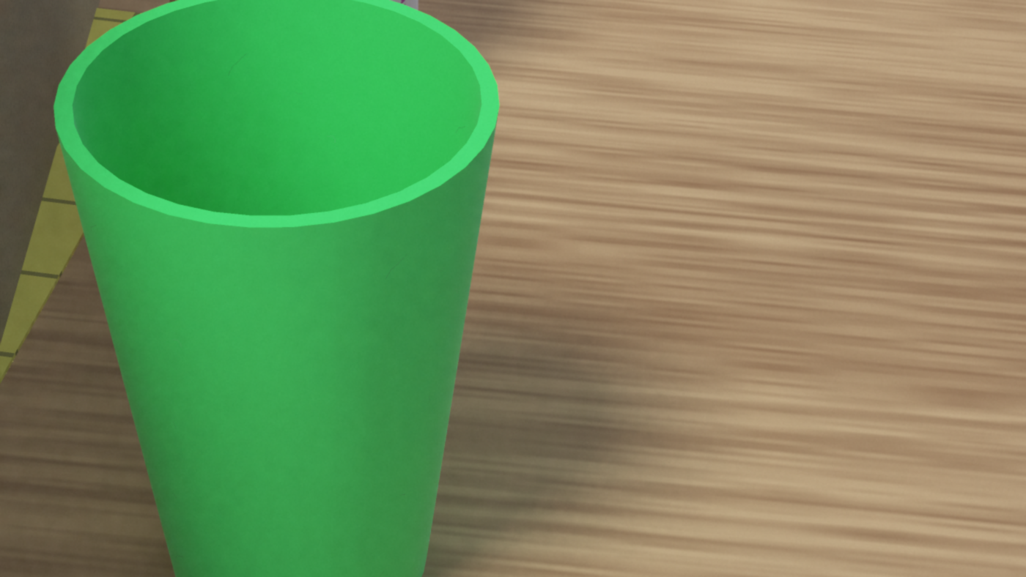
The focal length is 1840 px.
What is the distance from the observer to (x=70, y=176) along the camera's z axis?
0.987 ft

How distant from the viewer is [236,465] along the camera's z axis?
321 mm

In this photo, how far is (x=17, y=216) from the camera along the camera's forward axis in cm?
44.1

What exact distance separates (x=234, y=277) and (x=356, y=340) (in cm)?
2.5

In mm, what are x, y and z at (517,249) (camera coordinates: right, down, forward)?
(1, -10, 461)

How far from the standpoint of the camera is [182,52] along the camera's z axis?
13.17 inches

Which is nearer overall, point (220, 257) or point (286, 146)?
point (220, 257)

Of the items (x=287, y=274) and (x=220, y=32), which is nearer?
(x=287, y=274)

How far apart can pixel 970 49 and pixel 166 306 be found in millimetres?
322

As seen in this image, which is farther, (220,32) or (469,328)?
(469,328)

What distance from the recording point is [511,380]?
16.64 inches

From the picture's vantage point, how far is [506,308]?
0.443m

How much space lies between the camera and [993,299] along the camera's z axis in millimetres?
453

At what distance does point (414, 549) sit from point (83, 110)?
10.8 cm

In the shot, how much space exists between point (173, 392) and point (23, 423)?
0.344 feet

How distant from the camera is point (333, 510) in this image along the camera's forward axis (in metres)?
0.331

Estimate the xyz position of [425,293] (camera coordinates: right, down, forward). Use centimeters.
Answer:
(-1.5, 0.1, 30.6)
